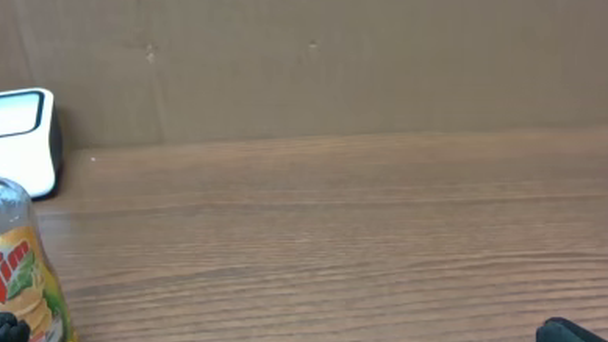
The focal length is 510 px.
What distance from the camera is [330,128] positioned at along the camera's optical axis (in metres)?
0.636

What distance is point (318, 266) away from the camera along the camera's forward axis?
0.409 m

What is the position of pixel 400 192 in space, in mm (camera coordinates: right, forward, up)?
(95, 503, -21)

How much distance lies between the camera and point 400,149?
592mm

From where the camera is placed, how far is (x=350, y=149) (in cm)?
59.9

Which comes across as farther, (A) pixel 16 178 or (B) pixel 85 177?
(B) pixel 85 177

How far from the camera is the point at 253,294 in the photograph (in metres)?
0.381

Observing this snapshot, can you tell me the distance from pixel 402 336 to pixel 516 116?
39.5 cm

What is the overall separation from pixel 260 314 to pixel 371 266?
98mm

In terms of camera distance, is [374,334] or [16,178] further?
[16,178]

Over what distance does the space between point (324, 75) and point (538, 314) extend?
1.170ft

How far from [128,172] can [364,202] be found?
0.272m

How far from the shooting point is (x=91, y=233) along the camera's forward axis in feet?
1.521

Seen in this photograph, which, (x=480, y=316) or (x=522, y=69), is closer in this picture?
(x=480, y=316)

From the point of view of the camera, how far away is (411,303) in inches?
14.40

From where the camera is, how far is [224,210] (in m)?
0.492

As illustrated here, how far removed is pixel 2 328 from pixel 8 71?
0.617m

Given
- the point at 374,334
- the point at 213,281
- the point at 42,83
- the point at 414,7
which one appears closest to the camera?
the point at 374,334

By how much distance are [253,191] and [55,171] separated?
0.211 m

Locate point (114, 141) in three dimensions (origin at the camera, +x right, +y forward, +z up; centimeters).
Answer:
(-24.3, 64.3, 3.8)

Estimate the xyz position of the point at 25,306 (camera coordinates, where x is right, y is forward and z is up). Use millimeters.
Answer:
(-157, 282, -77)

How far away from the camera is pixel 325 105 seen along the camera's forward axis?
622 mm

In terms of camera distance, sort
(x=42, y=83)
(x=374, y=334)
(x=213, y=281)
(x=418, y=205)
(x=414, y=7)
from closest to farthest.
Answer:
(x=374, y=334)
(x=213, y=281)
(x=418, y=205)
(x=414, y=7)
(x=42, y=83)
